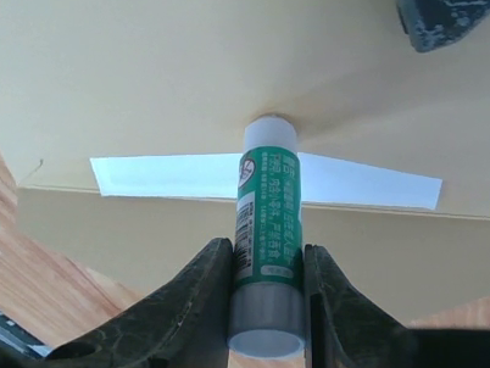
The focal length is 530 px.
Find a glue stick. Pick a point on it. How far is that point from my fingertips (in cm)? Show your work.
Where the fingertips would meet: at (267, 251), depth ≈ 14.9 cm
Glue stick: at (266, 304), depth ≈ 12.7 cm
Ahead = object depth - fingertip depth = 12.7 - 14.9 = -2.2 cm
Right of the fingertips ≈ 0.1 cm
Down from the fingertips ≈ 1.0 cm
Total distance = √(ahead² + right² + down²) = √((-2.2)² + 0.1² + 1.0²) = 2.4 cm
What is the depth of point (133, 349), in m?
0.076
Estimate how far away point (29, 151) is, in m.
0.195
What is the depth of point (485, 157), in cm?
18.3
